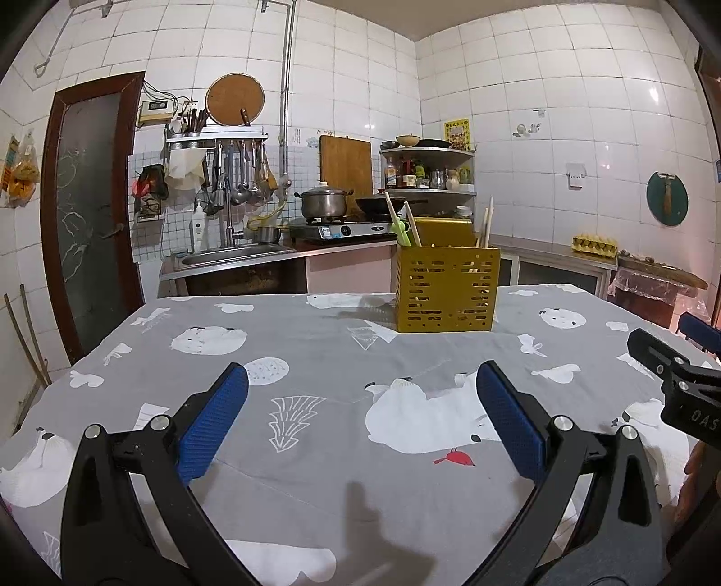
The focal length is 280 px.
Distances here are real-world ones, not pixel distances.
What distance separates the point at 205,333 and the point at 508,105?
229.9 cm

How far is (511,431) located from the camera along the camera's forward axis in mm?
73

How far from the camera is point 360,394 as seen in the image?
0.886 ft

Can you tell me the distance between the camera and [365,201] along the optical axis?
162.9 cm

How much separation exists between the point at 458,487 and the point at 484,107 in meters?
2.39

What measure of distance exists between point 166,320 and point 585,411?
624 mm

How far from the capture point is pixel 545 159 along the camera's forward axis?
1.48m

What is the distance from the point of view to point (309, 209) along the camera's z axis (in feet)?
4.64

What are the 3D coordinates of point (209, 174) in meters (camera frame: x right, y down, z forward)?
(-0.829, -0.620, 1.283)

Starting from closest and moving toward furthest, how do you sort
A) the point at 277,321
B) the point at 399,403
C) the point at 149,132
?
1. the point at 399,403
2. the point at 277,321
3. the point at 149,132

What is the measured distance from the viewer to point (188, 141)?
1.11 meters

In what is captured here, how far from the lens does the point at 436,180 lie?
6.389 feet

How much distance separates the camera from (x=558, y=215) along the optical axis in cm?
150.8

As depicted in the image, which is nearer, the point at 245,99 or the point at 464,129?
the point at 245,99

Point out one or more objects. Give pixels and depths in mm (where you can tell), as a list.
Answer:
- door (88, 217)
- pot (323, 203): 1393 mm
- green-handled utensil (400, 230): 373 mm
- grey patterned tablecloth (316, 352): 352 mm
- sink (235, 257)
- yellow slotted utensil holder (447, 289): 392 mm

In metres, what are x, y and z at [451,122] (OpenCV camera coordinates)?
(0.774, -1.403, 1.990)

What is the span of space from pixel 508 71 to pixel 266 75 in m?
1.77

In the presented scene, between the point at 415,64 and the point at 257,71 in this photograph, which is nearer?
the point at 257,71
